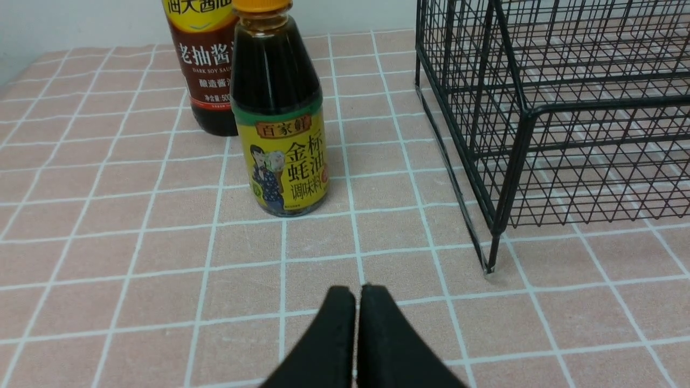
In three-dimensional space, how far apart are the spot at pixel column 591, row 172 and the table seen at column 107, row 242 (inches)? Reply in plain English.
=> As the crow flies, the spot at pixel column 591, row 172 to the table seen at column 107, row 242 is 13.5in.
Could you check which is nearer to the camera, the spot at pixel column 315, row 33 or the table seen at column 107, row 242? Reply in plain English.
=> Comparing the spot at pixel column 315, row 33 with the table seen at column 107, row 242, the nearer to the camera is the table seen at column 107, row 242.
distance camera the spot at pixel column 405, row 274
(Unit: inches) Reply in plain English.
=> The spot at pixel column 405, row 274 has a depth from the camera of 11.6in.
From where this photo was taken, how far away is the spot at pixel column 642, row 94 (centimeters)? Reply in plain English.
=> The z-distance from the camera to the spot at pixel column 642, row 94 is 43.1cm.
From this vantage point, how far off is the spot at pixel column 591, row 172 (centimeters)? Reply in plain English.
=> From the viewpoint of this photo, the spot at pixel column 591, row 172 is 35.9cm away.
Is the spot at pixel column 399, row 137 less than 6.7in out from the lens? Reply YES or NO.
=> NO.
